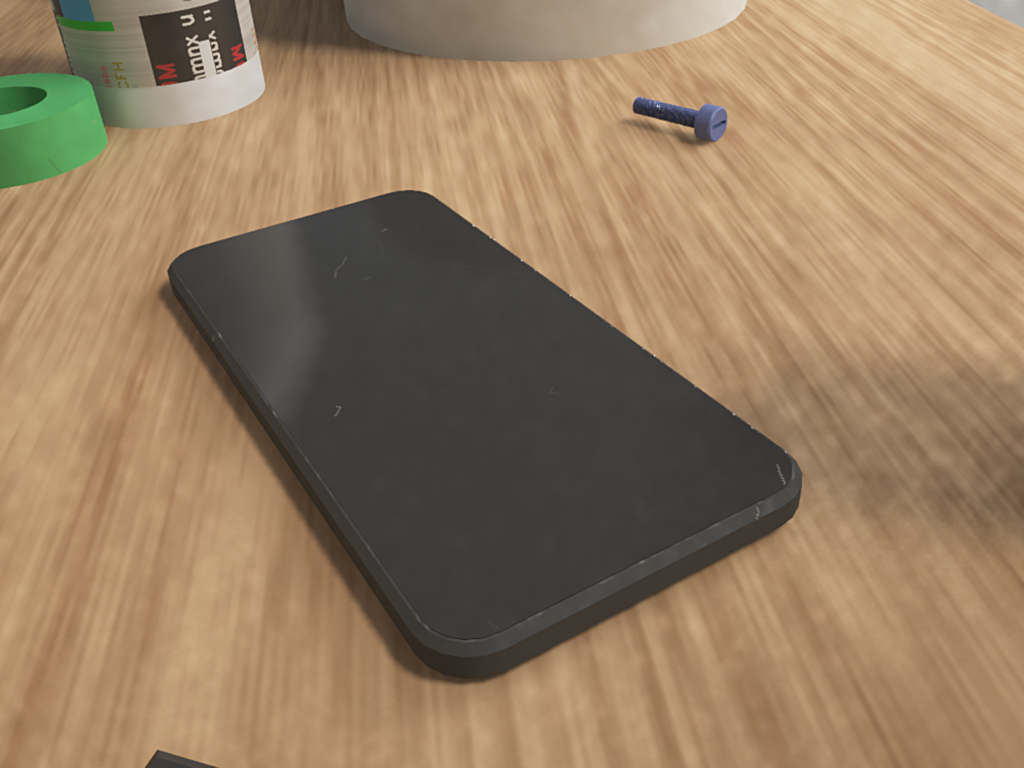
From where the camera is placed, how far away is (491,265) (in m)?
0.243

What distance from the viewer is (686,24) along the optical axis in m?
0.413

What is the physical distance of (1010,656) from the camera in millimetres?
149

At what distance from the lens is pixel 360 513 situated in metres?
0.171

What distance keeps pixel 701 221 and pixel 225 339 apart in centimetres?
13.5

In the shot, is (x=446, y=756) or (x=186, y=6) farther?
(x=186, y=6)

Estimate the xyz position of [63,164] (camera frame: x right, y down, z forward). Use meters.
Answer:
(-0.150, -0.073, 0.327)

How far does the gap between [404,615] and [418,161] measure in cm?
20.1

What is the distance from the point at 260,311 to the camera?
0.230 metres

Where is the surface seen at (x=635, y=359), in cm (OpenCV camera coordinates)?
(2.6, -0.5, 20.6)

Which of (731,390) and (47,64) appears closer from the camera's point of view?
(731,390)

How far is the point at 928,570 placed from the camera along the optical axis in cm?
16.4

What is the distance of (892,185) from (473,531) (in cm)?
19.0

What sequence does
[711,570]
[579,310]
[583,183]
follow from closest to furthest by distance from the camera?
[711,570]
[579,310]
[583,183]

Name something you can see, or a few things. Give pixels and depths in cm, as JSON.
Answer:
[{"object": "phone", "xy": [475, 427], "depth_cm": 18.9}]

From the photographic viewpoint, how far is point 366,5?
42.9 cm

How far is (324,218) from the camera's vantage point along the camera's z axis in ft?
0.885

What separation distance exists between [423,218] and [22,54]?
0.290m
